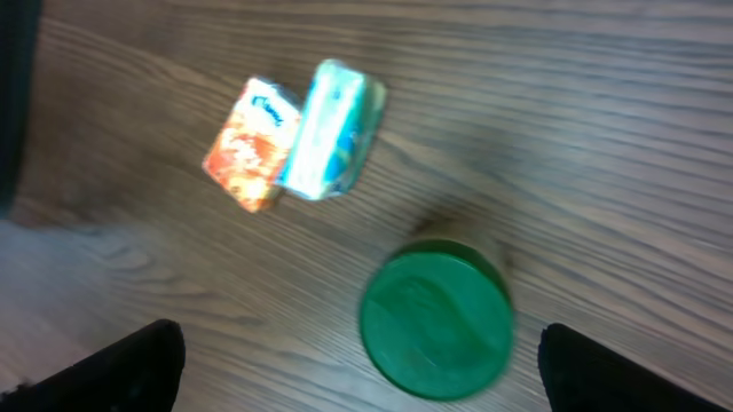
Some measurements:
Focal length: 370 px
Horizontally, the orange box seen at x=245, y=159 is offset from the gripper to the left.
To face the teal packet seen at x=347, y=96 head-on, the hand should translate 0.9 cm to the left and 4.2 cm up.
